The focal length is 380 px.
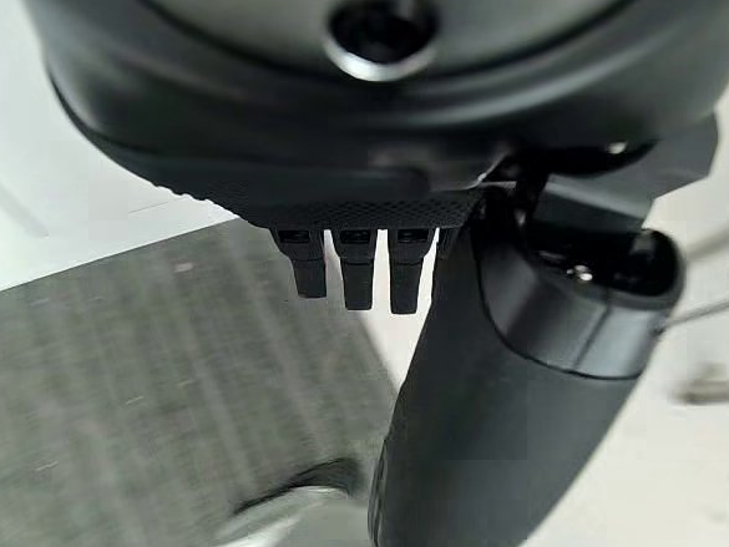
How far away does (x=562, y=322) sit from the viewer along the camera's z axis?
4.8 cm

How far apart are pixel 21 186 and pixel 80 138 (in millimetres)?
89

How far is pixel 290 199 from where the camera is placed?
68mm

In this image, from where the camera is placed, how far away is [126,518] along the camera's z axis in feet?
1.536

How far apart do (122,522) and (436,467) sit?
1.900 feet

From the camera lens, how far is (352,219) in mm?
88

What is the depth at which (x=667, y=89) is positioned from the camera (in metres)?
0.042

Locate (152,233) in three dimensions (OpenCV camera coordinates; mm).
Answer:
(-308, -57, 570)

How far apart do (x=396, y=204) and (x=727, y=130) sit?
12.3 centimetres

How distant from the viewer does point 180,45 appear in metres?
0.044

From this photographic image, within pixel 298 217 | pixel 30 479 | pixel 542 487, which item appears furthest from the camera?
pixel 30 479

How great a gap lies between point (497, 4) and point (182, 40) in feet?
0.111

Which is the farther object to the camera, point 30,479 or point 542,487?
point 30,479

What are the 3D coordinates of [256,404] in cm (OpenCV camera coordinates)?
(-15.4, 18.8, 53.5)

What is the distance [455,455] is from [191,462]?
0.546 metres

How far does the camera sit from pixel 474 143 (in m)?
0.050

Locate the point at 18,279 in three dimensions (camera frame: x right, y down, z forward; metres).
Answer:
(-0.470, 0.010, 0.533)

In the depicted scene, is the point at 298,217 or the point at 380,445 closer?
the point at 298,217

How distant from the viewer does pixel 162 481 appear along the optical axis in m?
0.487

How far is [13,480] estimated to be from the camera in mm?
464

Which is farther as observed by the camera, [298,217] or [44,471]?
[44,471]

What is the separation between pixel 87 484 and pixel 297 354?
299 mm

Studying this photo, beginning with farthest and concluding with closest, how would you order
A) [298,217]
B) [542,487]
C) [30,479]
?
[30,479] > [298,217] > [542,487]
